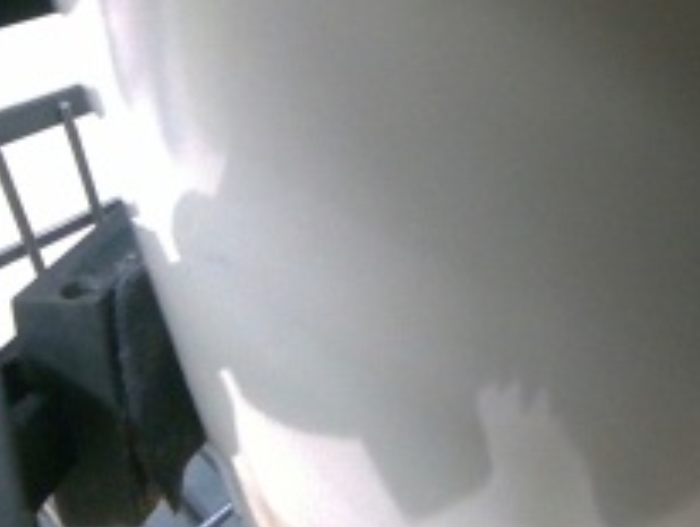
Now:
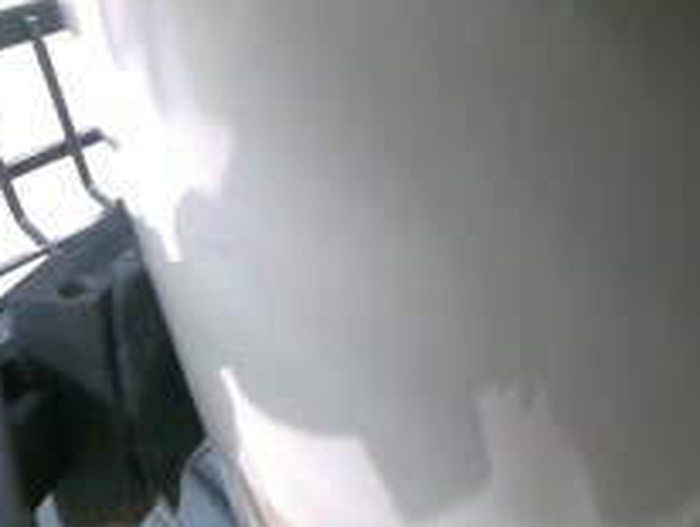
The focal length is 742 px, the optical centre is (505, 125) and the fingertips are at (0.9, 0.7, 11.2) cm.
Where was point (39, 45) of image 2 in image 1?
[70, 127]
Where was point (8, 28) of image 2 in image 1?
[43, 115]
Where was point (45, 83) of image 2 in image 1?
[75, 161]
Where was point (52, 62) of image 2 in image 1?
[82, 143]
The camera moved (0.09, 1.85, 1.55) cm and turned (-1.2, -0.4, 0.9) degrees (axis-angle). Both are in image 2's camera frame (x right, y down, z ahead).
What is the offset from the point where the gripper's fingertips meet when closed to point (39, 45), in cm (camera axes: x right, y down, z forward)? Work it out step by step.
Same point in image 1: (70, 127)
Lens distortion: small
With the camera's turn undone = (70, 127) rotated by (1.2, 0.4, -0.9) degrees = (77, 118)
Parallax in y = 118 − 45 = 73 px
Pixels from centre = 118 − 125 = -7 px
Depth = (focal length × move down − pixels from centre × move ahead) / parallax = (742 × 1.85 − (-7) × 1.55) / 73 = (1372.7 − (-10.85)) / 73 = 1383.55 / 73 = 19.0 cm
Right of the camera = (x − centre x) × depth / focal length = (39 − 505) × 19.0 / 742 = -11.9 cm
Down from the camera = (y − centre y) × depth / focal length = (45 − 125) × 19.0 / 742 = -2.0 cm
From the fingertips = (right, down, depth) − fingertips = (-11.9, -2.0, 19.0) − (0.9, 0.7, 11.2) = (-12.8, -2.7, 7.8) cm
Between the fingers? no
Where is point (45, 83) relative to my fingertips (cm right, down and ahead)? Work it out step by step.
Same point in image 1: (75, 161)
Lens distortion: small
With the camera's turn undone = (75, 161) rotated by (1.2, 0.4, -0.9) degrees = (83, 152)
Parallax in y = 152 − 83 = 69 px
Pixels from centre = 152 − 125 = 27 px
Depth = (focal length × move down − pixels from centre × move ahead) / parallax = (742 × 1.85 − 27 × 1.55) / 69 = (1372.7 − 41.85) / 69 = 1330.85 / 69 = 19.3 cm
Right of the camera = (x − centre x) × depth / focal length = (45 − 505) × 19.3 / 742 = -12.0 cm
Down from the camera = (y − centre y) × depth / focal length = (83 − 125) × 19.3 / 742 = -1.1 cm
From the fingertips = (right, down, depth) − fingertips = (-12.0, -1.1, 19.3) − (0.9, 0.7, 11.2) = (-12.9, -1.8, 8.1) cm
Between the fingers? no
